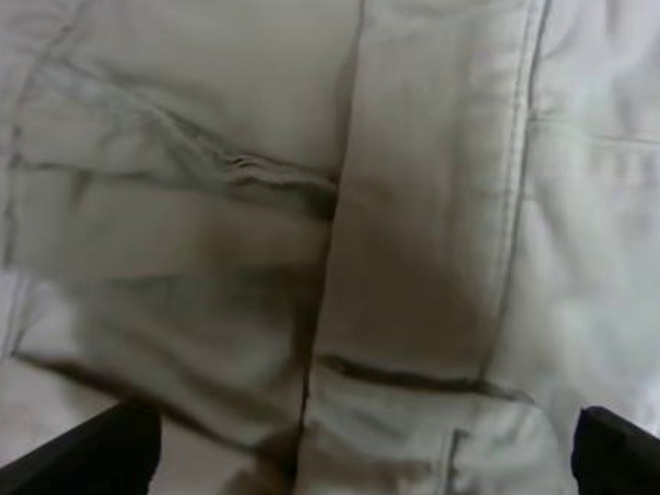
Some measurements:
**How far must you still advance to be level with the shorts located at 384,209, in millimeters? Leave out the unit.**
43

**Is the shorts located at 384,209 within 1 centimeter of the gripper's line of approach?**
nope

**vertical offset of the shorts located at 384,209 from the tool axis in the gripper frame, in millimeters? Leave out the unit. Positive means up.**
29

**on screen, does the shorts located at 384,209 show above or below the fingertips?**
above

